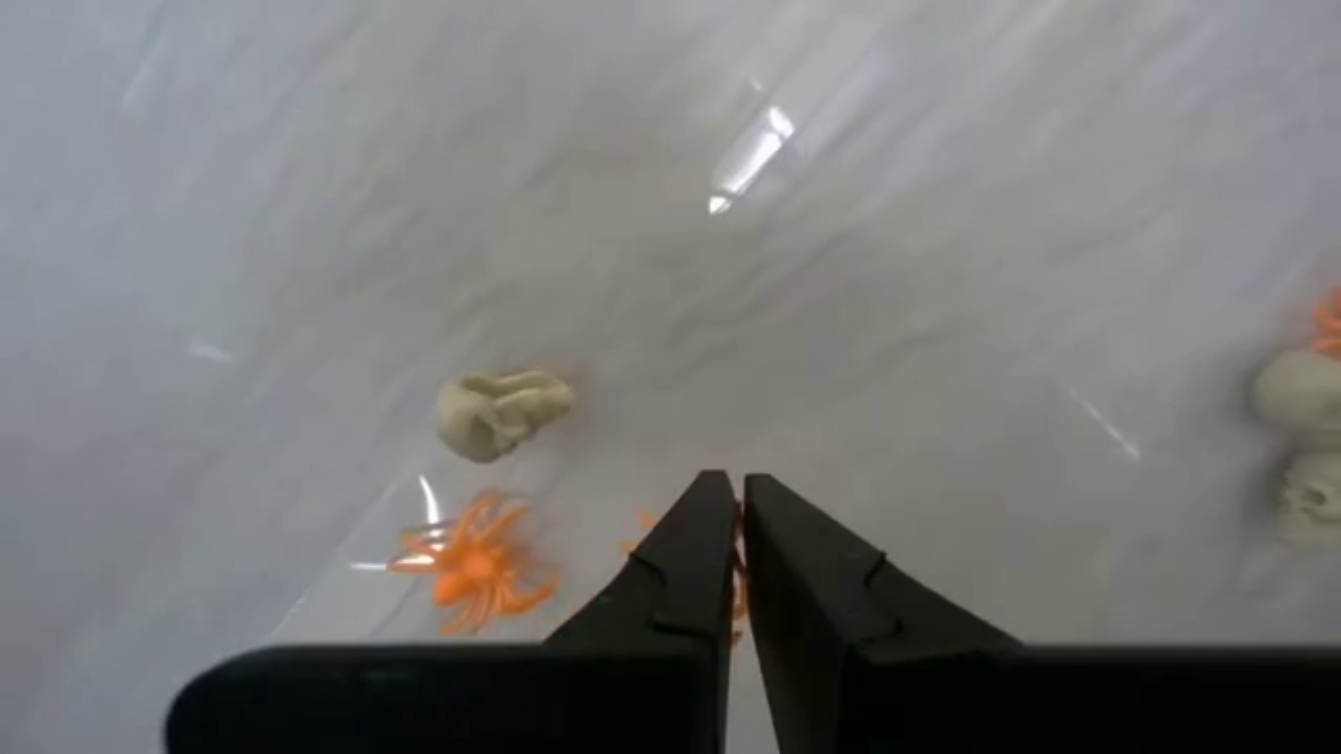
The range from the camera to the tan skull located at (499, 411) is 13.0 centimeters.
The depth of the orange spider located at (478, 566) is 14.5 centimeters.
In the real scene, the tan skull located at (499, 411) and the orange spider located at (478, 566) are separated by 3.8 centimeters, point to point.
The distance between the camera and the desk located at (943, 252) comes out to 13.3 centimeters.
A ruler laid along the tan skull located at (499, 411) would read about 2.4 centimeters.
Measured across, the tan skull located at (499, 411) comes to 1.5 centimeters.
